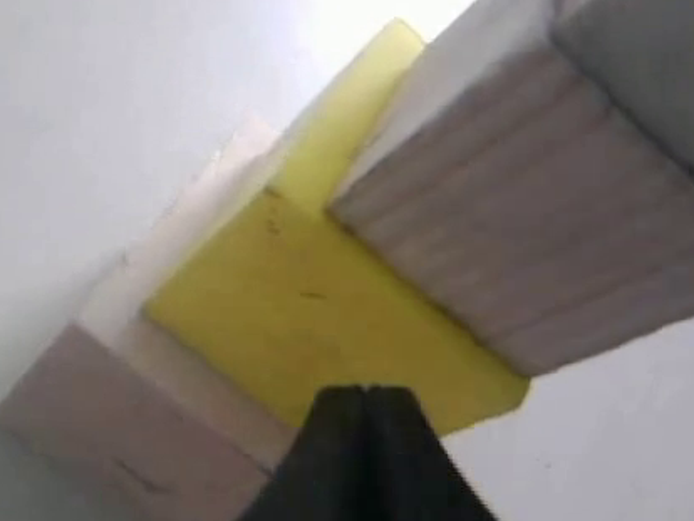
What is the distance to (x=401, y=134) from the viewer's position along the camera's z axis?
0.12 m

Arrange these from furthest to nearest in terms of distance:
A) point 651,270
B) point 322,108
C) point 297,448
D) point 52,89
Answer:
point 52,89 > point 322,108 > point 651,270 > point 297,448

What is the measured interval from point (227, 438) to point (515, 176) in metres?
0.09

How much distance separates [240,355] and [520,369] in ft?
0.19

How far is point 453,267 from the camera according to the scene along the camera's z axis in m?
0.14

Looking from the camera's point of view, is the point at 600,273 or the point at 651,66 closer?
the point at 651,66

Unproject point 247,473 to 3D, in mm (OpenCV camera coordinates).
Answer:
(-22, 47, 185)

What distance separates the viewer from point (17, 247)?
0.25 meters

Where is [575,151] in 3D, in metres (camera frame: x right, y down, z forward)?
(0.031, -0.015, 0.110)

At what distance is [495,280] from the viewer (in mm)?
133

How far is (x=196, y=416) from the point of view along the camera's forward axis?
177mm

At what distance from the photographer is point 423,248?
0.13 metres

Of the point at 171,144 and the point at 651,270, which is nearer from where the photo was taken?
the point at 651,270

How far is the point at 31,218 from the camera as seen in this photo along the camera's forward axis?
25.6 cm

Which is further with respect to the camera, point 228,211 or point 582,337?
point 228,211

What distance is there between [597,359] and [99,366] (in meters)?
0.26

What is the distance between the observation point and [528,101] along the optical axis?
0.351 ft

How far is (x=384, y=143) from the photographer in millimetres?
132

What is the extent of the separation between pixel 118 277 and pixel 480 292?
0.272 ft

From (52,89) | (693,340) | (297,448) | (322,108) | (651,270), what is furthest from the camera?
(693,340)

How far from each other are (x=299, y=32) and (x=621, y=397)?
0.22 metres

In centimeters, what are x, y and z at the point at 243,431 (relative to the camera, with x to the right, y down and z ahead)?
(-2.2, 3.7, 18.0)

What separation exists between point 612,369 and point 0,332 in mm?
266
